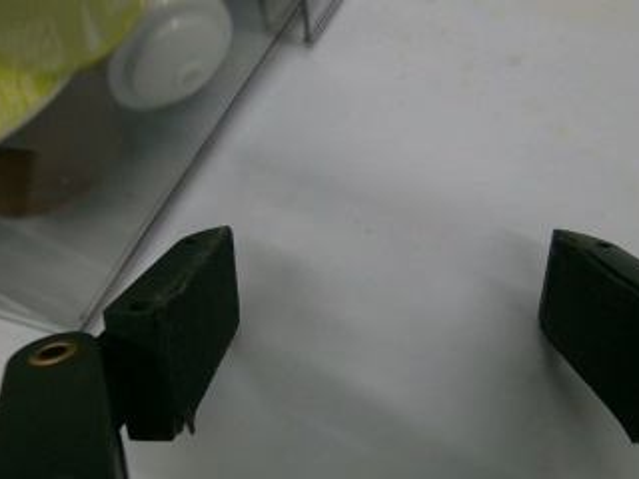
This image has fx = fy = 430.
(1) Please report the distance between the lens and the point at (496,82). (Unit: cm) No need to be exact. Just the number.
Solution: 14
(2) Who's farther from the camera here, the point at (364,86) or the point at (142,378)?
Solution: point at (364,86)
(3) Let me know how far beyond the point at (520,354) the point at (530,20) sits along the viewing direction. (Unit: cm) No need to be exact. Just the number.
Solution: 5
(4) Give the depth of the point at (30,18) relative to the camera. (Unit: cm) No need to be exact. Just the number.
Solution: 7
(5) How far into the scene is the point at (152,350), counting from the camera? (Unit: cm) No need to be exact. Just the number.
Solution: 6
